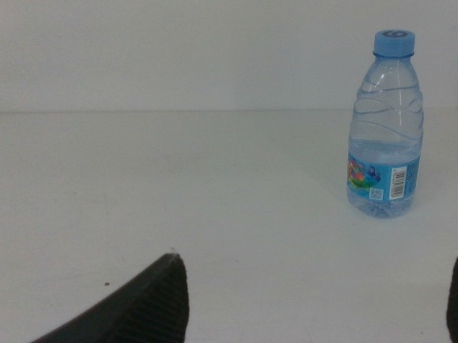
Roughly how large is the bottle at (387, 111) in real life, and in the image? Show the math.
Actual span ≈ 16.3 cm
Edges: (381, 217), (392, 29)
Apparent span = √((392 − 381)² + (217 − 29)²) = 188 px
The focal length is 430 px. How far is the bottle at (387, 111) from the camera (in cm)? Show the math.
Depth = focal length × actual span / apparent span = 430 × 16.3 / 188 = 37.3 cm
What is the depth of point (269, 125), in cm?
59.6
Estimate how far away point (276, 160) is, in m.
0.51
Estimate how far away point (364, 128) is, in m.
0.37
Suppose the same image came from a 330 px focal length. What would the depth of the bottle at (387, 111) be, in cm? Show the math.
Depth = focal length × actual span / apparent span = 330 × 16.3 / 188 = 28.6 cm
